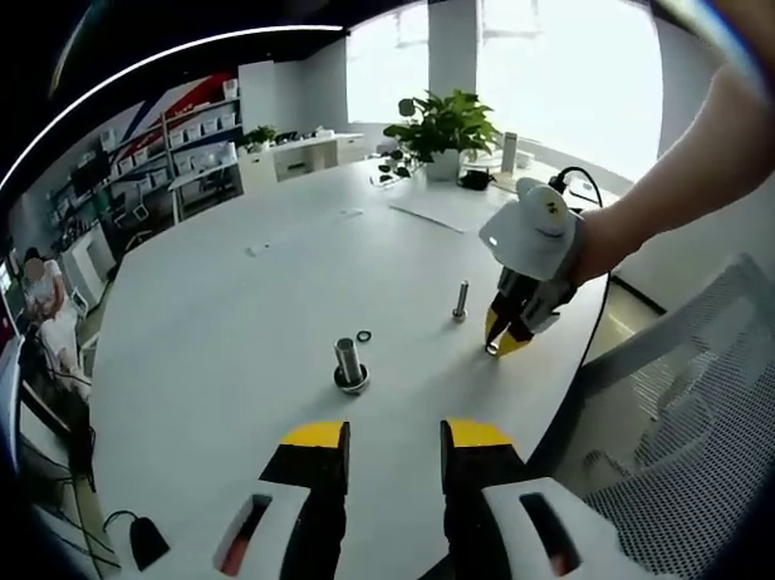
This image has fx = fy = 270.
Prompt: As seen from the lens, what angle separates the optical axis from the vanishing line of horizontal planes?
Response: 38 deg

